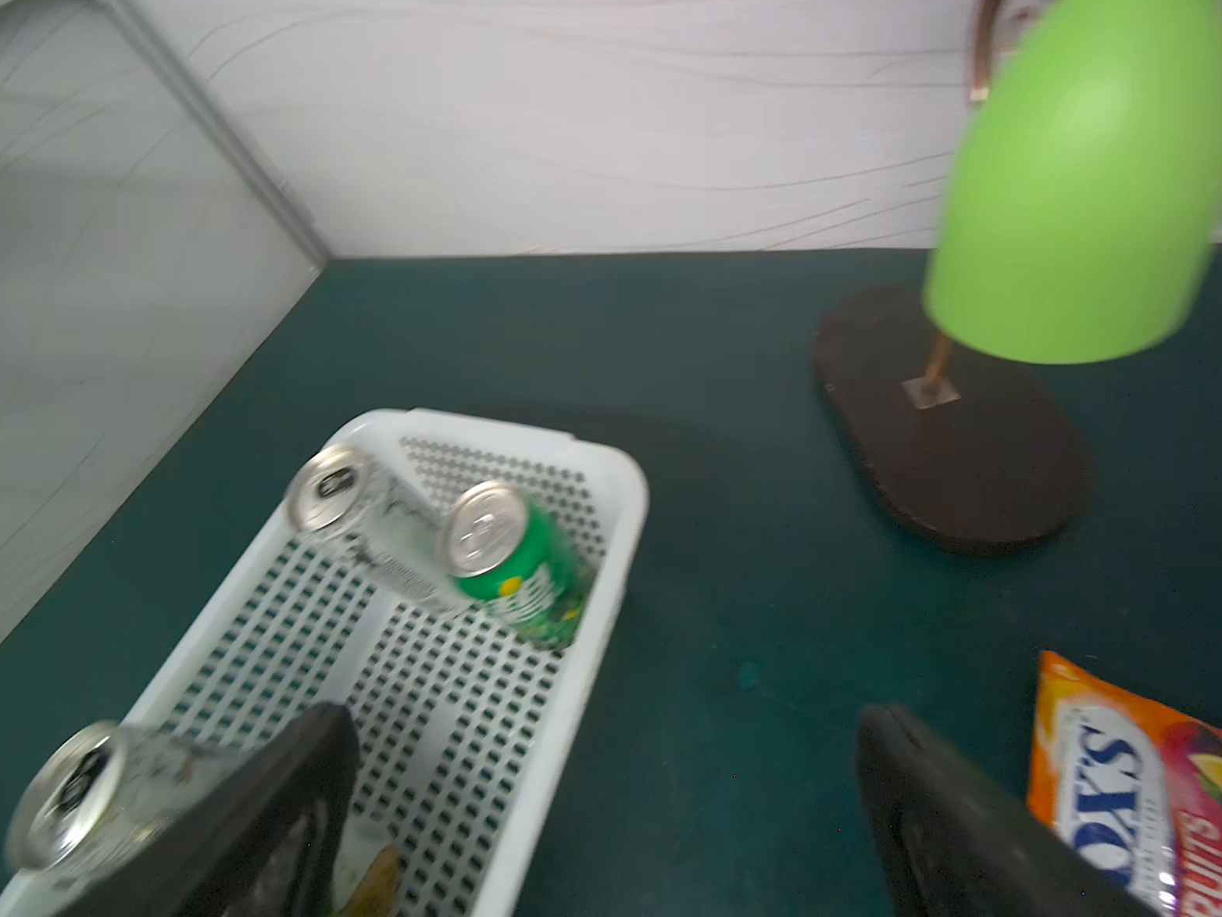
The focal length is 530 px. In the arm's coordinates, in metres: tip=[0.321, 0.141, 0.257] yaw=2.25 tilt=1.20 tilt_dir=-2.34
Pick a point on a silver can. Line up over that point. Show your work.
Silver can: pixel (123, 778)
Where the gripper would land: (729, 869)
Error right in the picture ≈ -0.263 m
Error up in the picture ≈ 0.023 m
Picture right, in the arm's axes = (cos(yaw), sin(yaw)) = (cos(2.25), sin(2.25)) = (-0.628, 0.778)
Picture up, in the arm's axes = (-sin(yaw), cos(yaw)) = (-0.778, -0.628)
Move = error right × picture right + error up × picture up = -0.263 × (-0.628, 0.778) + 0.023 × (-0.778, -0.628) = (0.147, -0.219) m
Goal = tip + move = (0.321, 0.141) + (0.147, -0.219) = (0.468, -0.078) m
Distance to move = √(0.147² + (-0.219)²) = 0.264 m
Lined up already (within 0.02 m)? 0.264 ≥ 0.02, so no
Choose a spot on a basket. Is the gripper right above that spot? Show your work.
Basket: pixel (467, 707)
Where the gripper would land: (729, 869)
Error right in the picture ≈ -0.165 m
Error up in the picture ≈ 0.084 m
Picture right, in the arm's axes = (cos(yaw), sin(yaw)) = (cos(2.25), sin(2.25)) = (-0.628, 0.778)
Picture up, in the arm's axes = (-sin(yaw), cos(yaw)) = (-0.778, -0.628)
Move = error right × picture right + error up × picture up = -0.165 × (-0.628, 0.778) + 0.084 × (-0.778, -0.628) = (0.038, -0.181) m
Goal = tip + move = (0.321, 0.141) + (0.038, -0.181) = (0.359, -0.040) m
Distance to move = √(0.038² + (-0.181)²) = 0.185 m
Lined up (within 0.02 m)? 0.185 ≥ 0.02, so no
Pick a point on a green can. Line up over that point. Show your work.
Green can: pixel (514, 560)
Where the gripper would land: (729, 869)
Error right in the picture ≈ -0.090 m
Error up in the picture ≈ 0.124 m
Picture right, in the arm's axes = (cos(yaw), sin(yaw)) = (cos(2.25), sin(2.25)) = (-0.628, 0.778)
Picture up, in the arm's axes = (-sin(yaw), cos(yaw)) = (-0.778, -0.628)
Move = error right × picture right + error up × picture up = -0.090 × (-0.628, 0.778) + 0.124 × (-0.778, -0.628) = (-0.040, -0.148) m
Goal = tip + move = (0.321, 0.141) + (-0.040, -0.148) = (0.281, -0.007) m
Distance to move = √((-0.040)² + (-0.148)²) = 0.153 m
Lined up already (within 0.02 m)? 0.153 ≥ 0.02, so no
